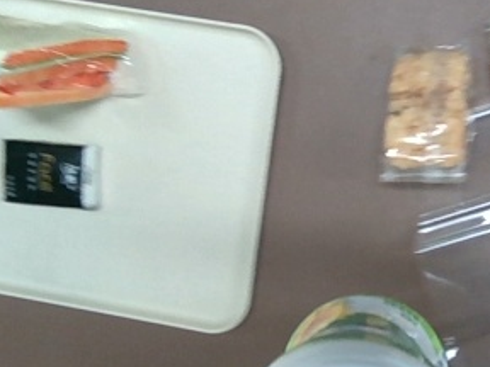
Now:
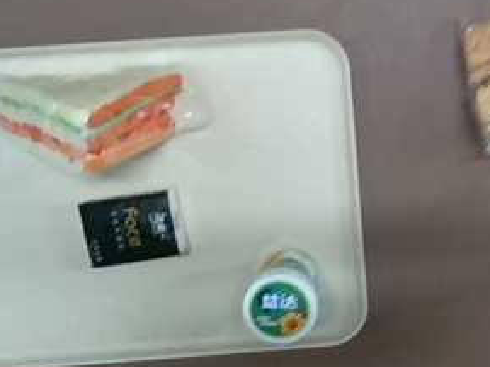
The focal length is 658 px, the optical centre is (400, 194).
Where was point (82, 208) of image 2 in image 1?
[8, 143]
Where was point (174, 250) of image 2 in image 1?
[78, 203]
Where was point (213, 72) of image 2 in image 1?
[157, 46]
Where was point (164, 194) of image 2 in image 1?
[81, 149]
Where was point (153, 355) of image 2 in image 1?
[46, 298]
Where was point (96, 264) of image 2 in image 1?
[8, 198]
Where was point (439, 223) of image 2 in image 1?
[338, 241]
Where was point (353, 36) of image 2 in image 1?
[293, 41]
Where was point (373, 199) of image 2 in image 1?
[279, 202]
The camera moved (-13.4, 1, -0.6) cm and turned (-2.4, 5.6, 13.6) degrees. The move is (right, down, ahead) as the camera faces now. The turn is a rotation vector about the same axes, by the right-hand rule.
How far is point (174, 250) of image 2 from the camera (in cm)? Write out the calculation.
In image 1: (78, 203)
Lens distortion: small
Without the rotation = (78, 203) rotated by (2.4, -5.6, -13.6) degrees = (4, 263)
Shift in x = 4 − 174 = -170 px
Pixels from centre = 4 − 400 = -396 px
Depth = (focal length × move right − pixels from centre × move ahead) / shift = (658 × (-13.4) − (-396) × (-0.6)) / (-170) = (-8817.2 − 237.6) / (-170) = -9054.8 / (-170) = 53.3 cm
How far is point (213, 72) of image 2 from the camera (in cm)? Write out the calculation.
In image 1: (157, 46)
Lens distortion: small
Without the rotation = (157, 46) rotated by (2.4, -5.6, -13.6) degrees = (45, 82)
Shift in x = 45 − 213 = -168 px
Pixels from centre = 45 − 400 = -355 px
Depth = (focal length × move right − pixels from centre × move ahead) / shift = (658 × (-13.4) − (-355) × (-0.6)) / (-168) = (-8817.2 − 213) / (-168) = -9030.2 / (-168) = 53.8 cm
